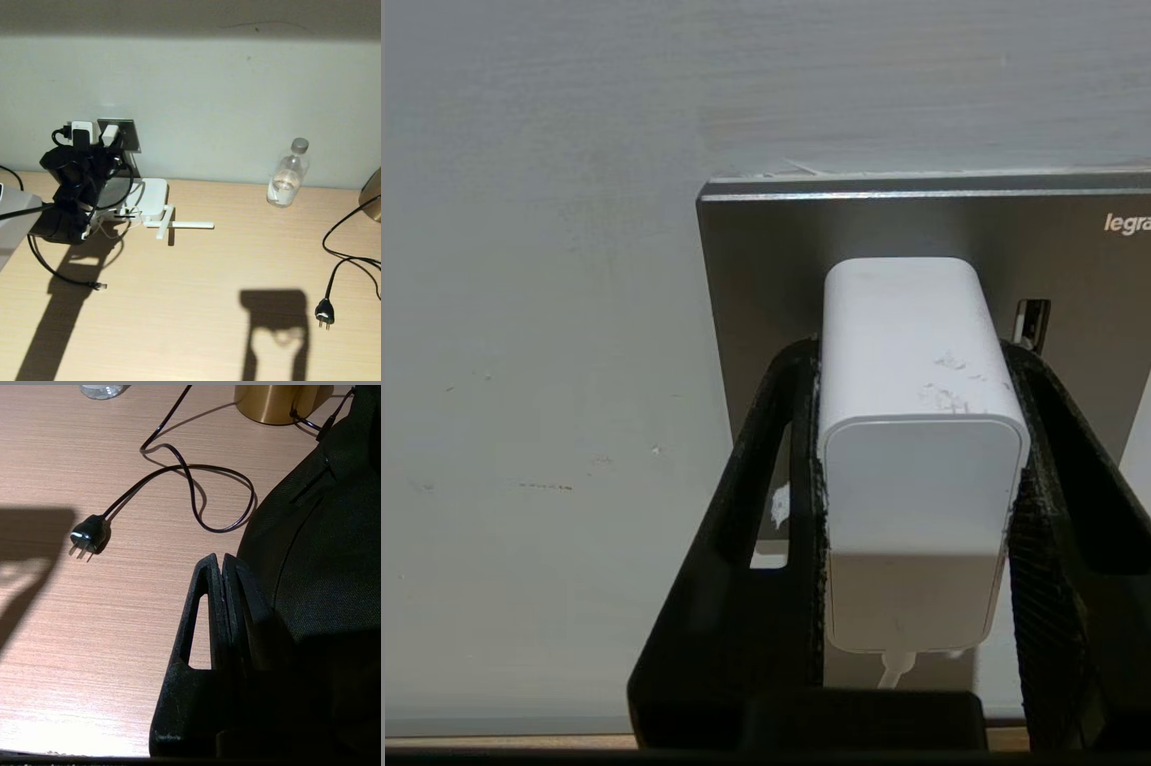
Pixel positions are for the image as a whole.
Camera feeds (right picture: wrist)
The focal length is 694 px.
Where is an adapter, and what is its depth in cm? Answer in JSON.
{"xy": [915, 448], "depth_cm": 9.8}
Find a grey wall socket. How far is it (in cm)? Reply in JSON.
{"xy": [1123, 287], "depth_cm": 13.7}
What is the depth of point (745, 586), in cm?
8.0
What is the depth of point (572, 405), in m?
0.166
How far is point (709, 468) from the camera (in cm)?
17.7
